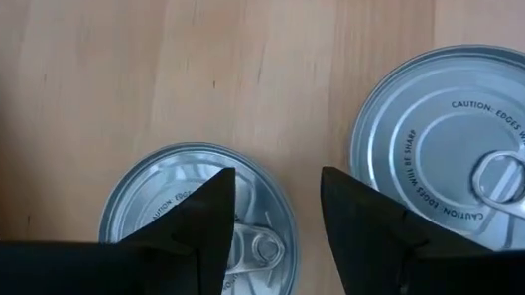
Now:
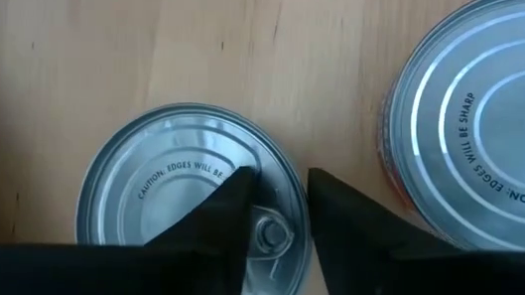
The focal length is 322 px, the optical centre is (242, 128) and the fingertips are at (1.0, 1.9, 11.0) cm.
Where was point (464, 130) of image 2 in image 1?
[409, 159]
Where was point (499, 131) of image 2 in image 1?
[435, 159]
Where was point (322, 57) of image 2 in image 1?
[298, 94]
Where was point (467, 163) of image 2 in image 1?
[411, 185]
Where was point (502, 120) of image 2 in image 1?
[437, 151]
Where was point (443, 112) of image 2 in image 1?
[392, 145]
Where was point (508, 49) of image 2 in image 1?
[439, 95]
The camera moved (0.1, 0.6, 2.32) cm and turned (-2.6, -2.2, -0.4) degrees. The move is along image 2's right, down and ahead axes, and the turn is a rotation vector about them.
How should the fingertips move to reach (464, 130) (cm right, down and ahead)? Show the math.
In image 1: (409, 159)
Lens distortion: small
With the camera's turn undone = (409, 159) rotated by (2.6, 2.2, 0.4) degrees = (424, 146)
Parallax in x = 424 − 464 = -40 px
Pixels from centre = 424 − 242 = 182 px
Depth = (focal length × move right − pixels from centre × move ahead) ÷ parallax = (322 × 0.1 − 182 × 2.32) ÷ (-40) = (32.2 − 422.24) ÷ (-40) = -390.04 ÷ (-40) = 9.8 cm
Right of the camera = (x − centre x) × depth ÷ focal length = (464 − 242) × 9.8 ÷ 322 = 6.8 cm
Down from the camera = (y − centre y) × depth ÷ focal length = (130 − 128) × 9.8 ÷ 322 = 0.1 cm
Offset = (right, down, depth) − fingertips = (6.8, 0.1, 9.8) − (1.0, 1.9, 11.0) = (5.8, -1.8, -1.2) cm
Between the fingers? no
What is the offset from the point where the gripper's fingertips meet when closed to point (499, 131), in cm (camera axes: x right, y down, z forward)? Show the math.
In image 1: (435, 159)
Lens distortion: small
With the camera's turn undone = (435, 159) rotated by (2.6, 2.2, 0.4) degrees = (451, 146)
Parallax in x = 451 − 499 = -48 px
Pixels from centre = 451 − 242 = 209 px
Depth = (focal length × move right − pixels from centre × move ahead) ÷ parallax = (322 × 0.1 − 209 × 2.32) ÷ (-48) = (32.2 − 484.88) ÷ (-48) = -452.68 ÷ (-48) = 9.4 cm
Right of the camera ≈ 7.7 cm
Down from the camera ≈ 0.1 cm
Offset = (right, down, depth) − fingertips = (7.7, 0.1, 9.4) − (1.0, 1.9, 11.0) = (6.7, -1.8, -1.6) cm
Between the fingers? no
